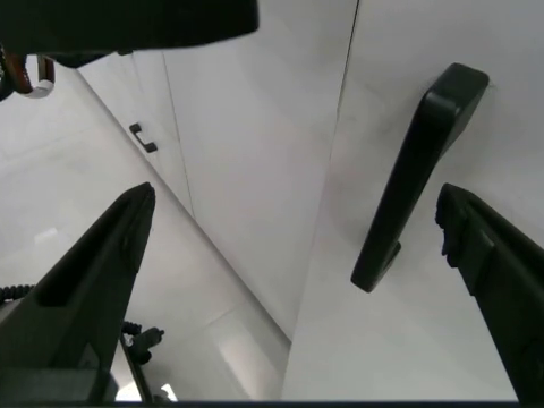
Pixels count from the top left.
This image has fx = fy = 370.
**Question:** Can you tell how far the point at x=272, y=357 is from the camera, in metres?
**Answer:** 0.694 m

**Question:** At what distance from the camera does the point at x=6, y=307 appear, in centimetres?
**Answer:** 54.7 cm

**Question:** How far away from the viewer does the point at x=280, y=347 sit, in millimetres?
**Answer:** 706 mm

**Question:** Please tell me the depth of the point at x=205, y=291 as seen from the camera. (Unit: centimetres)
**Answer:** 78.0 cm

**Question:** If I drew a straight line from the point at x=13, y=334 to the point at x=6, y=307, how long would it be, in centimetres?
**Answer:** 60.8 cm

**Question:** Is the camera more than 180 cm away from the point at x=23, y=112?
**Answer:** no

